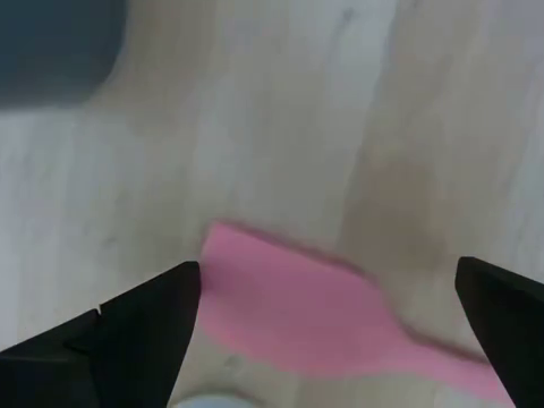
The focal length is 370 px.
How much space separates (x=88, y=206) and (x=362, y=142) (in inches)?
2.91

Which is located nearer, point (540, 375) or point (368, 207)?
point (540, 375)

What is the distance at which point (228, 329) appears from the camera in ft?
0.35

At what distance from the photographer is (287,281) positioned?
101 mm

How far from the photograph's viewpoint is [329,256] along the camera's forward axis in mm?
99

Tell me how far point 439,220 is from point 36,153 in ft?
0.35

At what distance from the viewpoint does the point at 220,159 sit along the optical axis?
0.311 ft

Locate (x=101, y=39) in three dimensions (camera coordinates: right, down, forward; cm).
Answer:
(-4.1, -4.0, 9.0)

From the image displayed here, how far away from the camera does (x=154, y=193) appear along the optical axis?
9.8 centimetres

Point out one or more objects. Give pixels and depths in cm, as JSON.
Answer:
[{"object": "pink spatula", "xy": [300, 312], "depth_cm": 10.3}]

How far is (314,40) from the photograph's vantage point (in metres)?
0.09

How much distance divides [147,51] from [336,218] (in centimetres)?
6.2

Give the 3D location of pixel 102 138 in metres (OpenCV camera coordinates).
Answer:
(-0.043, -0.017, 0.096)

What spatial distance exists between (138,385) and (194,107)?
6.4 cm

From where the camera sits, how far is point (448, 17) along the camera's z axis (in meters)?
0.09

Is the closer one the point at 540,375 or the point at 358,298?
the point at 540,375

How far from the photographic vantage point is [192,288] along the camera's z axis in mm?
99
